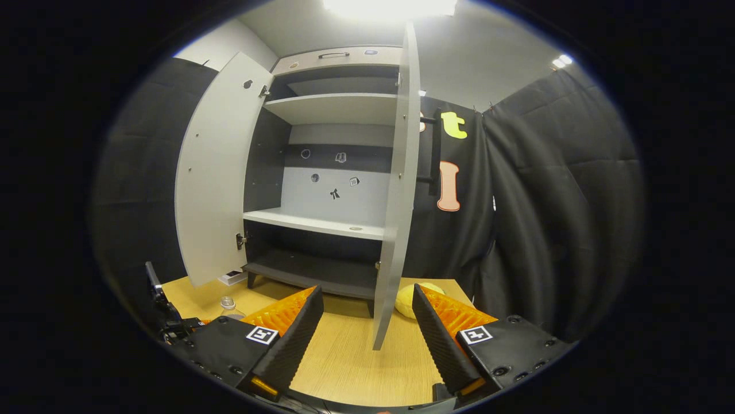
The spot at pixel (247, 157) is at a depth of 510 mm.
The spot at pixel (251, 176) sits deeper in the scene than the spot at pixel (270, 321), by 479 mm.
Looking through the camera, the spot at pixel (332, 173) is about 755 mm away.
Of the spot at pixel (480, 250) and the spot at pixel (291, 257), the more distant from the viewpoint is the spot at pixel (480, 250).
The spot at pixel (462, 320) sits 81 mm from the camera.
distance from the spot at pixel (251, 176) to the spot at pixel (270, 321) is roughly 637 mm
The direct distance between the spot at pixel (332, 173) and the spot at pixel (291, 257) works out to 470 mm.
